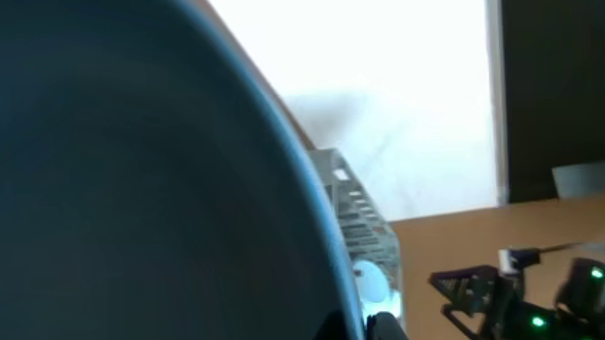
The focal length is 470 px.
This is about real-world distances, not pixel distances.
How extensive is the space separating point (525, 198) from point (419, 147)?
0.497 metres

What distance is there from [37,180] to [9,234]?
0.073 feet

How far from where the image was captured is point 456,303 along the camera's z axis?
0.563 m

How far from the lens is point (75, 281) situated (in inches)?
6.15

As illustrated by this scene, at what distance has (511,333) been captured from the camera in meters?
0.543

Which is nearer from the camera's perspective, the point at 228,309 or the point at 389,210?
the point at 228,309

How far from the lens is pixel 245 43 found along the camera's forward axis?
0.701 meters

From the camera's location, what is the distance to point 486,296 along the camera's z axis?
0.543m

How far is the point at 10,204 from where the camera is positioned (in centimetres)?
16.0

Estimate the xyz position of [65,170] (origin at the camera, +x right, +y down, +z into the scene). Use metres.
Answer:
(-0.073, 0.000, 0.153)

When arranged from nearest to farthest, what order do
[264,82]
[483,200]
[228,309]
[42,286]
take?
[228,309]
[42,286]
[264,82]
[483,200]

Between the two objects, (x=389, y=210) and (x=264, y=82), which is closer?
(x=264, y=82)

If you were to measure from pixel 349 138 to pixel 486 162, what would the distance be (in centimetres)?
33.1

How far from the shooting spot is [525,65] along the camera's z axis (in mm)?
1382

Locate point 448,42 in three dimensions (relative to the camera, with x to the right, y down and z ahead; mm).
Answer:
(219, -192, 681)

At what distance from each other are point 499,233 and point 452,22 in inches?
29.14

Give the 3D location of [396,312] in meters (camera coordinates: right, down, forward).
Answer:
(0.192, 0.289, 0.933)

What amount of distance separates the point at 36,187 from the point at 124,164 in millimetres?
35

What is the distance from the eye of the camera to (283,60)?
28.82 inches

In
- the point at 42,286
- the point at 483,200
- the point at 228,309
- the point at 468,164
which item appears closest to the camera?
the point at 228,309

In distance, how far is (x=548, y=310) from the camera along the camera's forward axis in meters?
0.528

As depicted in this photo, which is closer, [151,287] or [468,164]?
[151,287]

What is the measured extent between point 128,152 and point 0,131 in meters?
0.045
